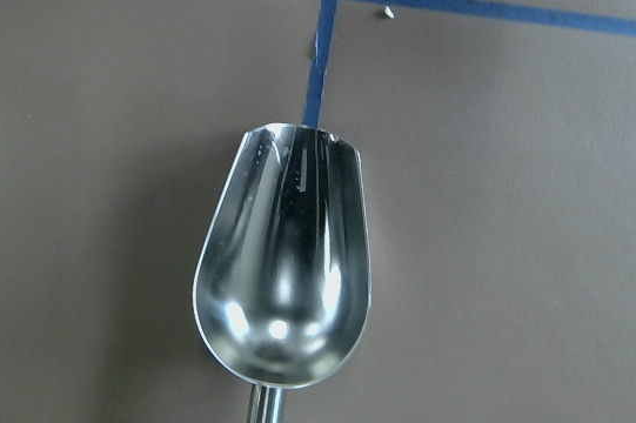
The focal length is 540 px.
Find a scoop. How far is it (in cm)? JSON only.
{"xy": [282, 257], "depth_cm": 31.4}
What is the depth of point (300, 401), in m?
0.331
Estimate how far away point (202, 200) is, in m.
0.345
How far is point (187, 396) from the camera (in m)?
0.337
